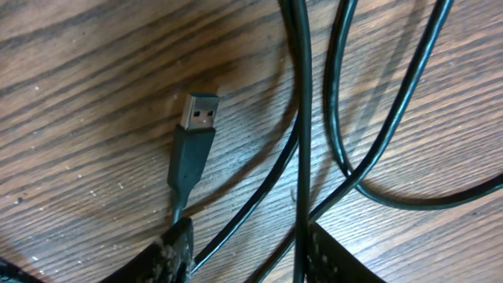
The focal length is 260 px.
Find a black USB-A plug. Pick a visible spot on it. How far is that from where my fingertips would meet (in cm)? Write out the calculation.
Where the fingertips would meet: pixel (249, 232), depth ≈ 9.5 cm
Black USB-A plug: pixel (194, 130), depth ≈ 9.2 cm
Forward = object depth - fingertip depth = 9.2 - 9.5 = -0.3 cm
Right of the fingertips ≈ -2.0 cm
Down from the fingertips ≈ -3.8 cm
Distance = sqrt(forward^2 + right^2 + down^2) = sqrt((-0.3)^2 + (-2.0)^2 + (-3.8)^2) = 4.3 cm
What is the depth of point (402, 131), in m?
0.113
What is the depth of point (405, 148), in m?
0.118
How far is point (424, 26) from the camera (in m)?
0.092
